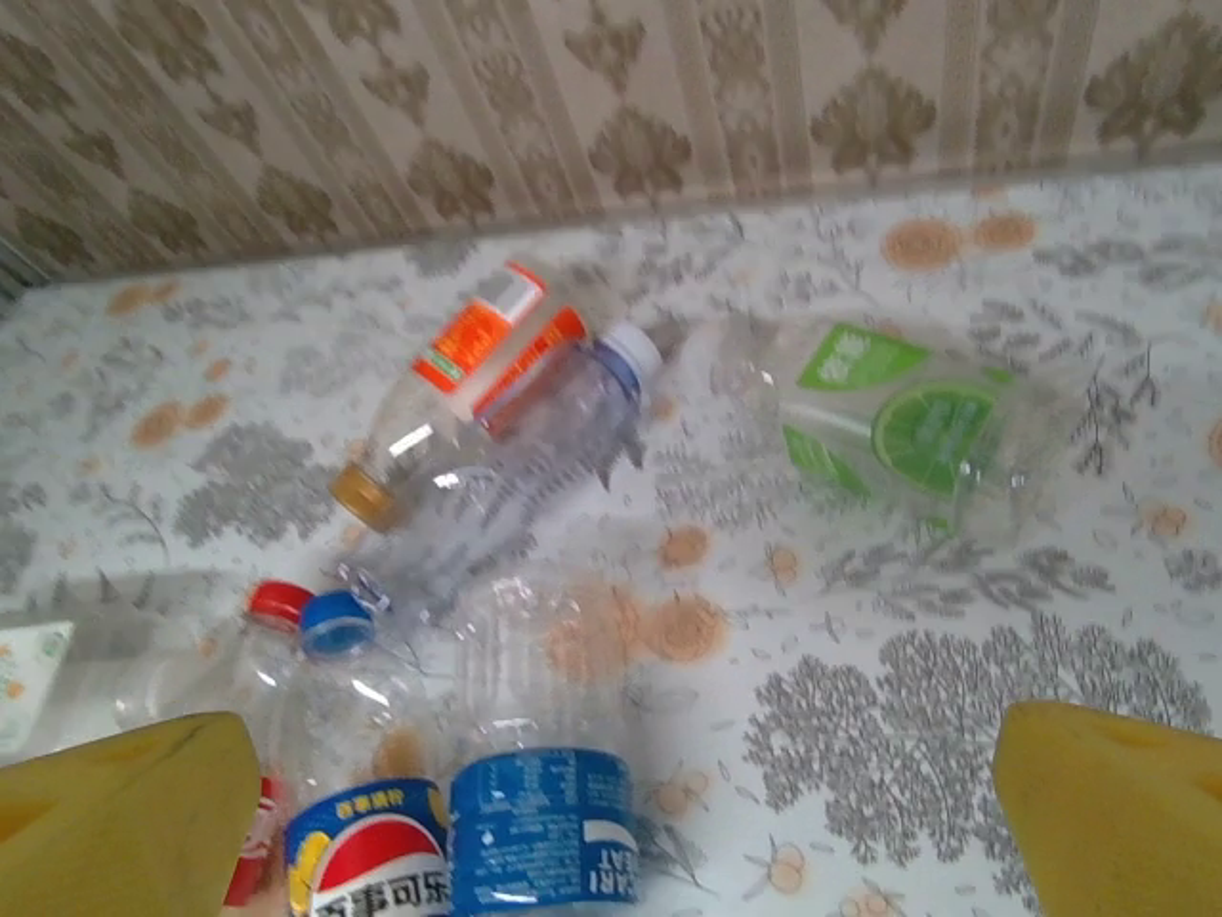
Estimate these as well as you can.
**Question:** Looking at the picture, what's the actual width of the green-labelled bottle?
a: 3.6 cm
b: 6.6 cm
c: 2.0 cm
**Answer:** b

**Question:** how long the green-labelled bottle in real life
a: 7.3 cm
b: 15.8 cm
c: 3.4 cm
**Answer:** b

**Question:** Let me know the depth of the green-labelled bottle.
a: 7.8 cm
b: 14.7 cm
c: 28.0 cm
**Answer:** c

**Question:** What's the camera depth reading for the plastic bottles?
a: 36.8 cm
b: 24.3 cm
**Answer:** a

